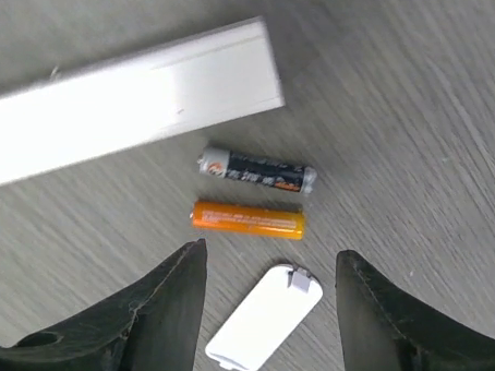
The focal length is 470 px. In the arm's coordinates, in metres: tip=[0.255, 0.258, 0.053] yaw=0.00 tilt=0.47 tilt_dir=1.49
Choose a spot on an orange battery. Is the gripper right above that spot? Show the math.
Orange battery: at (216, 216)
Going straight down, the gripper lands at: (266, 209)
Gap right in the image ≈ -0.020 m
Gap up in the image ≈ -0.001 m
Image right, in the arm's axes = (cos(yaw), sin(yaw)) = (cos(0.00), sin(0.00)) = (1.000, 0.000)
Image up, in the arm's axes = (-sin(yaw), cos(yaw)) = (0.000, 1.000)
Move = gap right · image right + gap up · image up = -0.020 · (1.000, 0.000) + (-0.001) · (0.000, 1.000) = (-0.020, -0.001) m
Target = tip + move = (0.255, 0.258) + (-0.020, -0.001) = (0.235, 0.257) m
Length of the move = √((-0.020)² + (-0.001)²) = 0.02002 m
Lined up (within 0.02 m)? 0.02002 ≥ 0.02, so no
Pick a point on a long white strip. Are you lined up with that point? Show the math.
Long white strip: at (196, 84)
Going straight down, the gripper lands at: (266, 209)
Gap right in the image ≈ -0.021 m
Gap up in the image ≈ 0.052 m
Image right, in the arm's axes = (cos(yaw), sin(yaw)) = (cos(0.00), sin(0.00)) = (1.000, 0.000)
Image up, in the arm's axes = (-sin(yaw), cos(yaw)) = (0.000, 1.000)
Move = gap right · image right + gap up · image up = -0.021 · (1.000, 0.000) + 0.052 · (0.000, 1.000) = (-0.021, 0.052) m
Target = tip + move = (0.255, 0.258) + (-0.021, 0.052) = (0.234, 0.310) m
Length of the move = √((-0.021)² + 0.052²) = 0.056 m
Lined up (within 0.02 m)? 0.056 ≥ 0.02, so no
